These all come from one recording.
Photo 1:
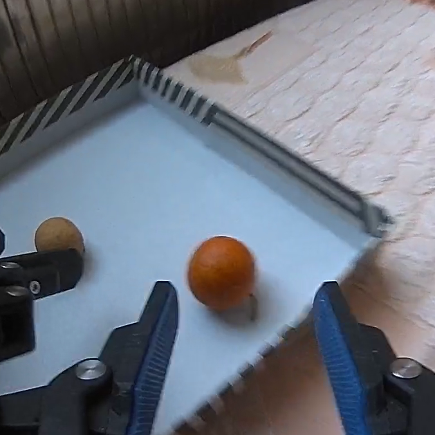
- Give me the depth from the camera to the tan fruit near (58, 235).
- 18.6 cm.
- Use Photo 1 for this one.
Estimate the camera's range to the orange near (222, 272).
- 16.3 cm.
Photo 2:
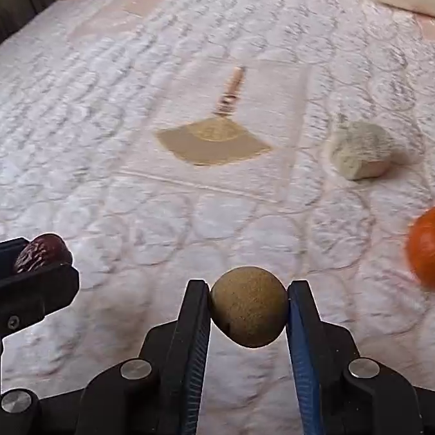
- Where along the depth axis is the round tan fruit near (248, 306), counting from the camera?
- 10.7 cm.
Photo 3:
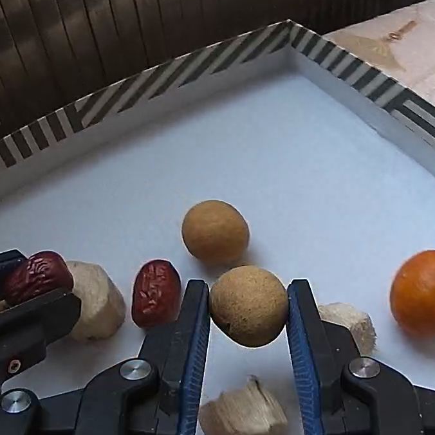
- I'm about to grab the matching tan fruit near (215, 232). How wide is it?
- 2.7 cm.
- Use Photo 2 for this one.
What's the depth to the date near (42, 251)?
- 14.5 cm.
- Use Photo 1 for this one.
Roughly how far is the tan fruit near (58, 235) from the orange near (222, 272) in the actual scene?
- 8.9 cm.
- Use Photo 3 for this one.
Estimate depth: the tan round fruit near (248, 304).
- 10.7 cm.
